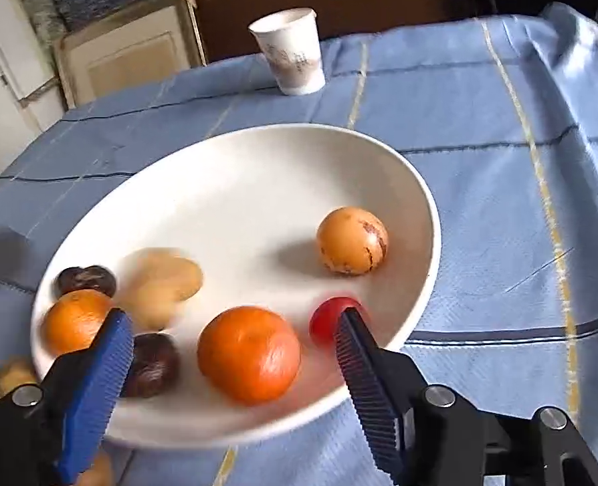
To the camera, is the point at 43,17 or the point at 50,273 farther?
the point at 43,17

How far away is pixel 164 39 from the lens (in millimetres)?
1191

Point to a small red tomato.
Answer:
[331,317]

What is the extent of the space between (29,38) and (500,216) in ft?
5.63

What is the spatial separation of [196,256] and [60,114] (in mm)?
1559

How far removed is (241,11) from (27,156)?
0.88 m

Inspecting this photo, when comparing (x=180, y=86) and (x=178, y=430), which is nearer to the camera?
(x=178, y=430)

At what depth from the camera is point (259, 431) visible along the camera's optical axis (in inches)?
5.78

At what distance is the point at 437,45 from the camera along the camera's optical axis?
43.8 centimetres

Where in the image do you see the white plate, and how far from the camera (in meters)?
[234,170], 0.326 meters

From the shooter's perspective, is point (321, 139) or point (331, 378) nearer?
point (331, 378)

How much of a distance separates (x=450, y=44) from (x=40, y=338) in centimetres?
50.4

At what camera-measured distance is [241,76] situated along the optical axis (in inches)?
20.59

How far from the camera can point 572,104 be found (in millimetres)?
285

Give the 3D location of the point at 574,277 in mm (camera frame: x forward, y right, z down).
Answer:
(194, 156, 22)

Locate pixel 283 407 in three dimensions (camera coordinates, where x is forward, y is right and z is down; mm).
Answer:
(169, -5, 71)

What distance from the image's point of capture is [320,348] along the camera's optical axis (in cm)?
20.4

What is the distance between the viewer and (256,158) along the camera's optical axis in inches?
12.75

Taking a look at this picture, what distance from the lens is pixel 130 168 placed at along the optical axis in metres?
0.42
